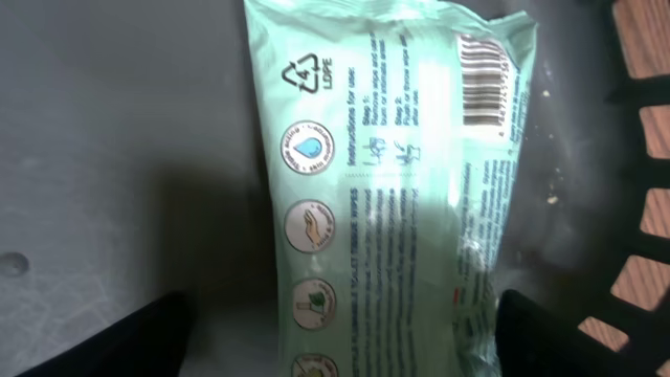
To line the gripper up with the teal packet at <392, 78> in its own frame, it must move 6.1 cm up.
Moving straight along its axis, the tool tip reaches the level of the teal packet at <392, 78> after 0.8 cm.
